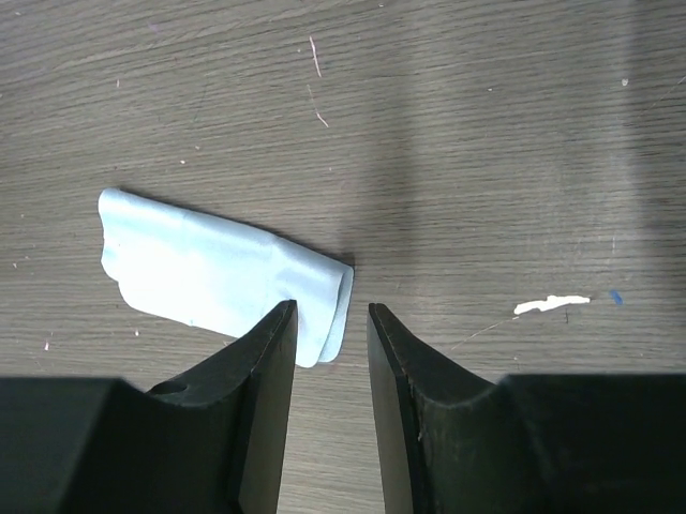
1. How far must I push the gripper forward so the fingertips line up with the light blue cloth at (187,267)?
Estimated 6 centimeters.
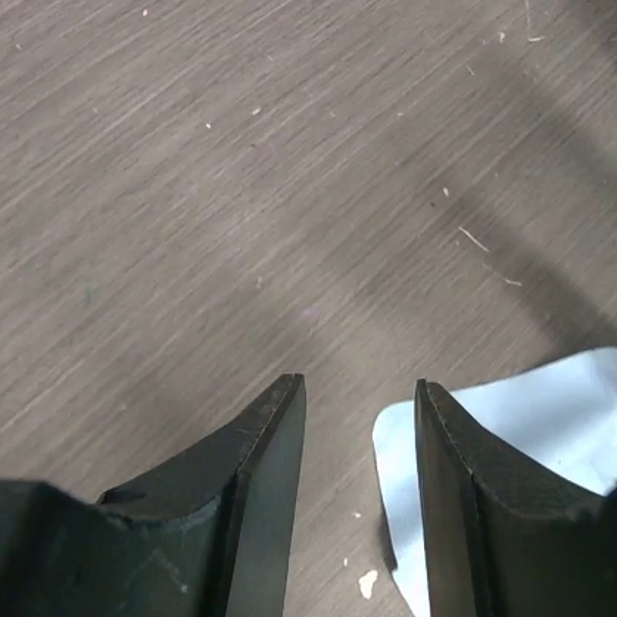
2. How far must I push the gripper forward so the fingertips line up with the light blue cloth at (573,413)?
Estimated 5 centimeters.
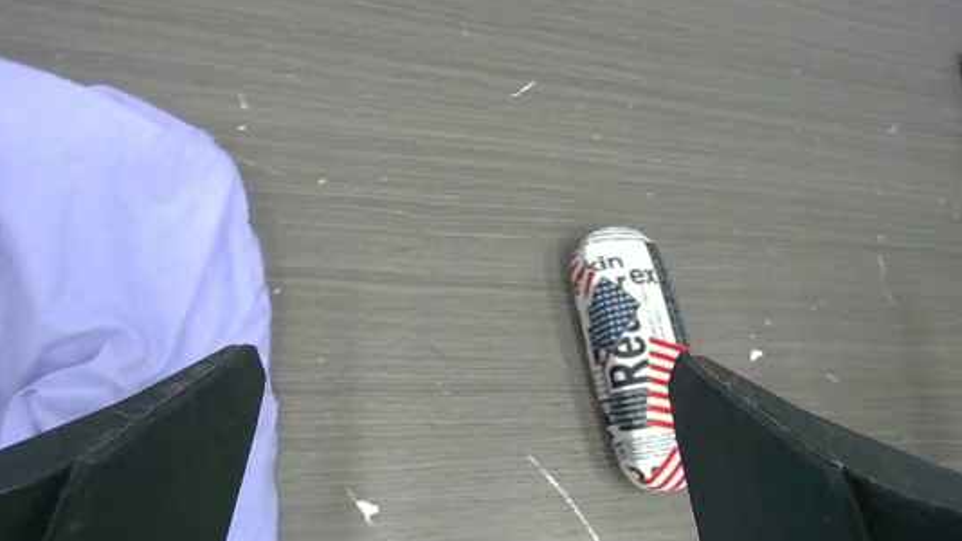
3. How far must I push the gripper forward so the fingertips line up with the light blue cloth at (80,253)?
Estimated 11 centimeters.
